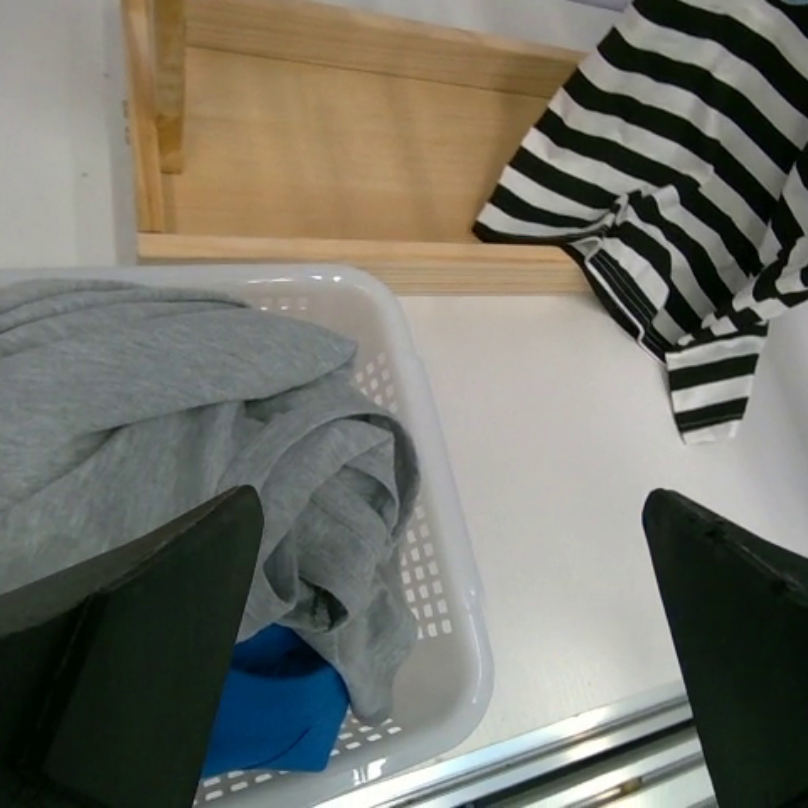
Query: Robot, how far forward along the approach axis is the grey garment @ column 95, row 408 from your fingertips? Roughly is fine.
Result: approximately 0.07m
Query: Is the gripper going to be short of the basket @ column 446, row 680 even after moving 0.011m in the direction it points? Answer yes or no.
Result: yes
Query: How far to the side of the end effector does the grey garment lie? Roughly is fine.
Result: left by 0.13m
